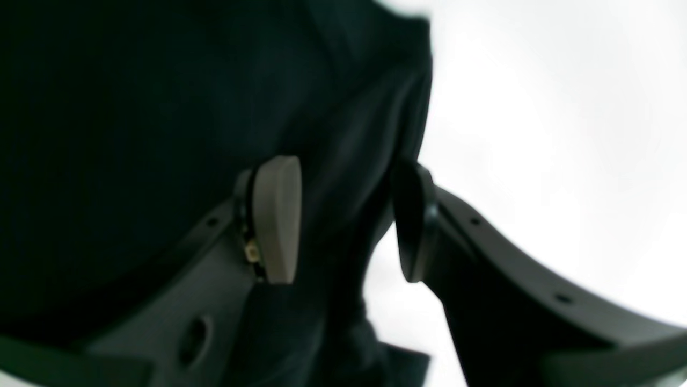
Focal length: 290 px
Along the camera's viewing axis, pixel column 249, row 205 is 0.087 m out.
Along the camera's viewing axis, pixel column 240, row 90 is 0.135 m out.
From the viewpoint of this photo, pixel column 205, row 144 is 0.135 m away.
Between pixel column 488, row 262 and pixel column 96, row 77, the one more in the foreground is pixel column 488, row 262.
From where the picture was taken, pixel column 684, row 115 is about 0.182 m away.
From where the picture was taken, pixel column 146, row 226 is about 0.134 m away.
